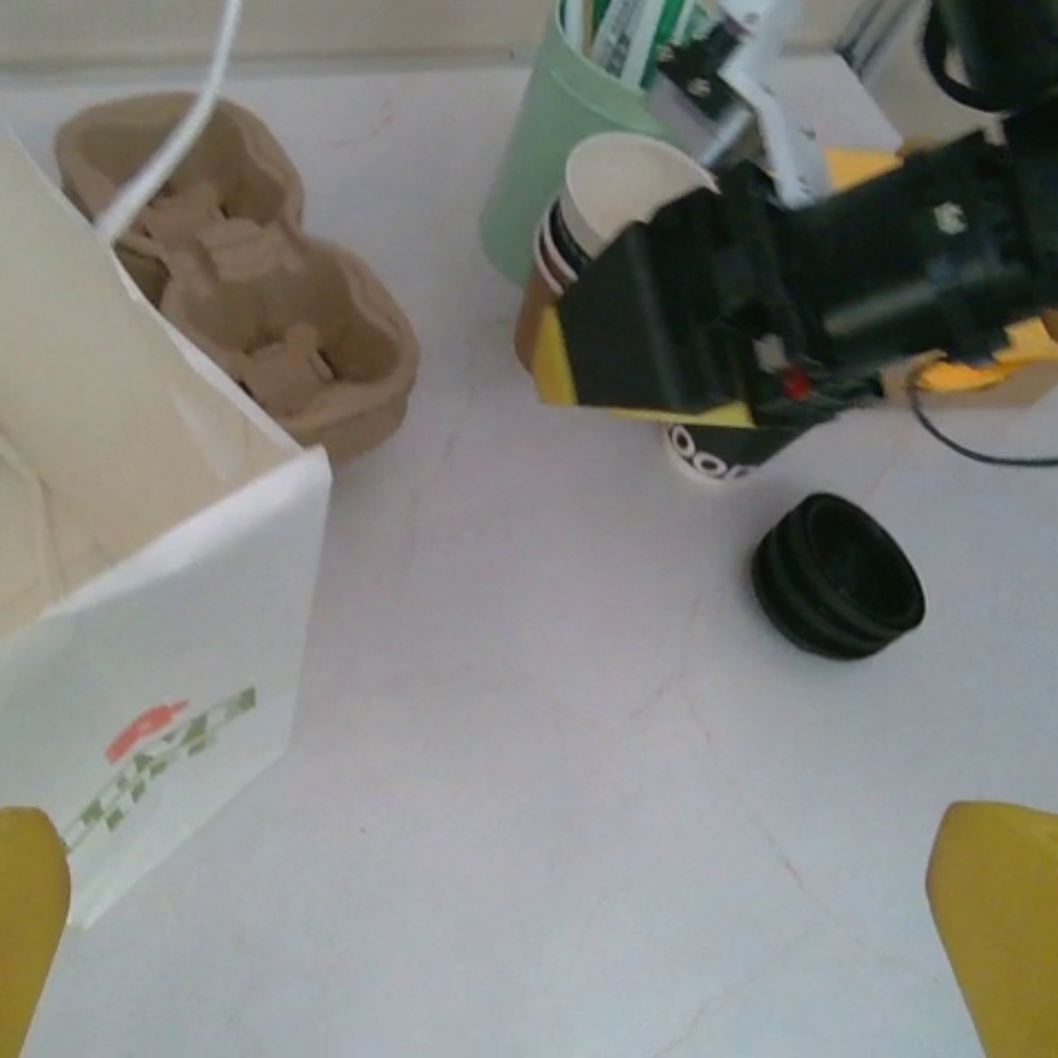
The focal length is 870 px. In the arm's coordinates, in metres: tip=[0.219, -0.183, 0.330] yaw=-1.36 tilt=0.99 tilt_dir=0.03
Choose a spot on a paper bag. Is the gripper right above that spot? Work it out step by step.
Paper bag: at (40, 552)
Spot straight below the gripper: (294, 969)
Error right in the image ≈ -0.137 m
Error up in the image ≈ 0.176 m
Image right, in the arm's axes = (cos(yaw), sin(yaw)) = (cos(-1.36), sin(-1.36)) = (0.209, -0.978)
Image up, in the arm's axes = (-sin(yaw), cos(yaw)) = (0.978, 0.209)
Move = error right · image right + error up · image up = -0.137 · (0.209, -0.978) + 0.176 · (0.978, 0.209) = (0.143, 0.171) m
Target = tip + move = (0.219, -0.183) + (0.143, 0.171) = (0.362, -0.012) m
Distance to move = √(0.143² + 0.171²) = 0.223 m
Lined up (within 0.02 m)? 0.223 ≥ 0.02, so no
